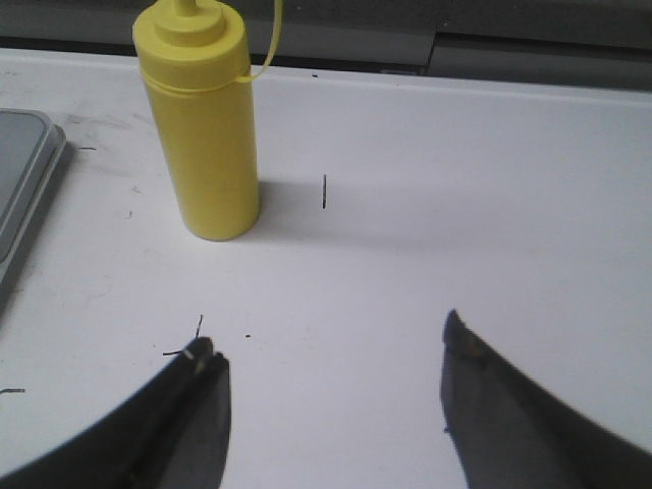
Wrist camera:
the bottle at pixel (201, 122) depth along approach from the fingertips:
195mm
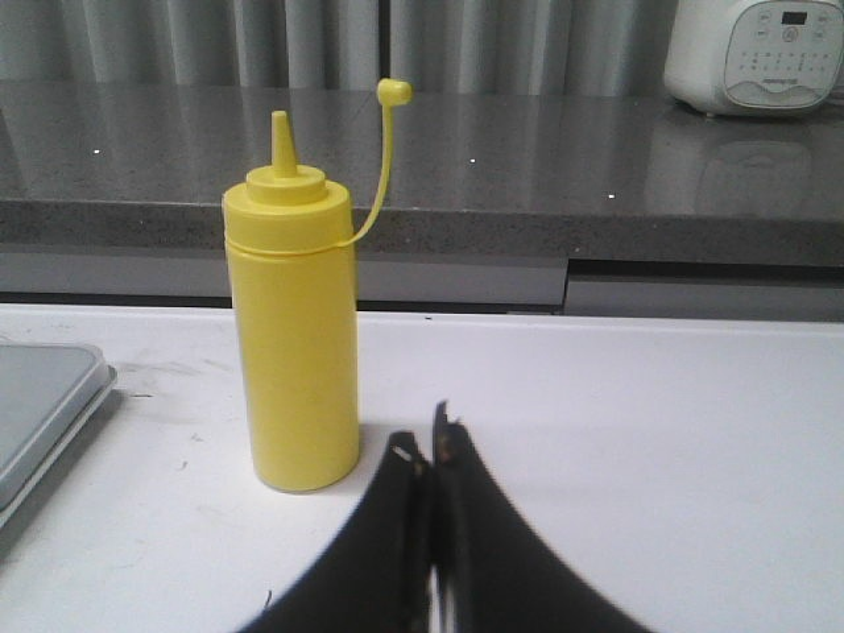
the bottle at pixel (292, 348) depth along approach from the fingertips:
193mm
